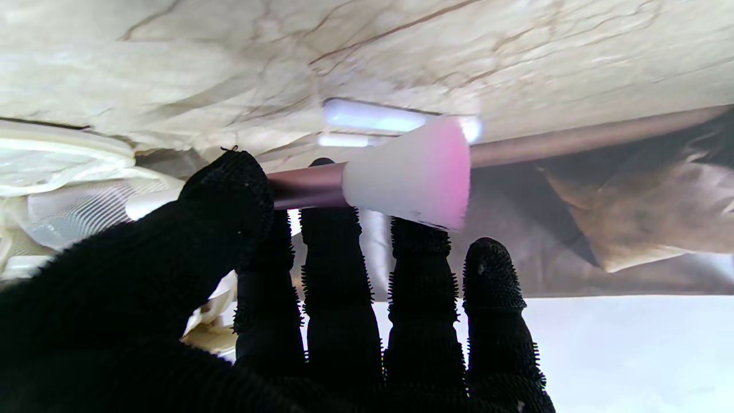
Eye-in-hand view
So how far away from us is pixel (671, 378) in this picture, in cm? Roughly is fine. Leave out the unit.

36

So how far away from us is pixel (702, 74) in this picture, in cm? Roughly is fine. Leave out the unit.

22

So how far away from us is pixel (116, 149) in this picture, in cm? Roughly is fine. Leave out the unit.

18

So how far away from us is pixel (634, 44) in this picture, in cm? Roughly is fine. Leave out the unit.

15

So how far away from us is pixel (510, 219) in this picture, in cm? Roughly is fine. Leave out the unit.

43

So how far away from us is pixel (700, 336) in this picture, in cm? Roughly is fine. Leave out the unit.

35

